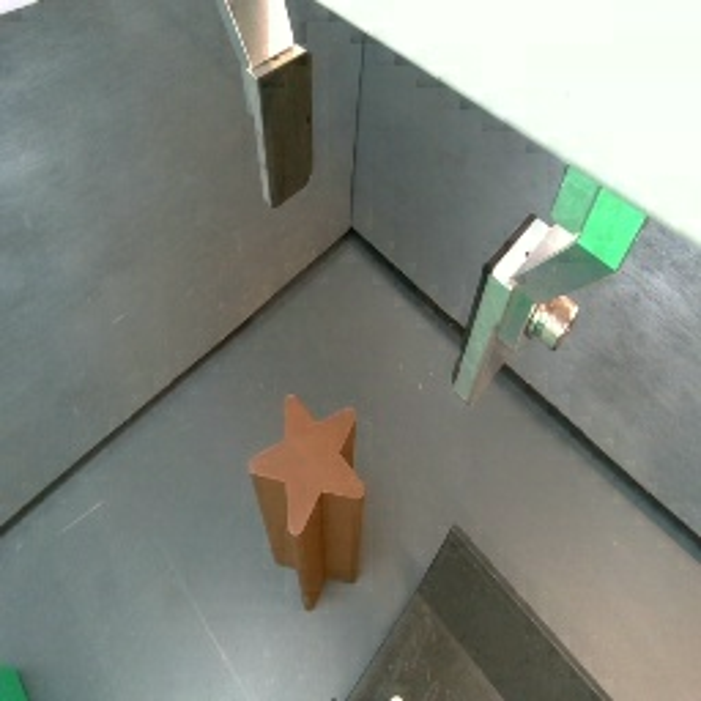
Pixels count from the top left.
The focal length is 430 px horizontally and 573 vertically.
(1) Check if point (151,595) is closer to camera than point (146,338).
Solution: Yes
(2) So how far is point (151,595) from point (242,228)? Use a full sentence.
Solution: Taking depth into account, point (151,595) and point (242,228) are 214 mm apart.
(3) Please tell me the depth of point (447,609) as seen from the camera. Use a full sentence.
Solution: Judging by eye, point (447,609) is 250 mm from the camera.
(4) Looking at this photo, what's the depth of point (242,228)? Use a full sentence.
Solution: The camera is separated from point (242,228) by 355 mm.
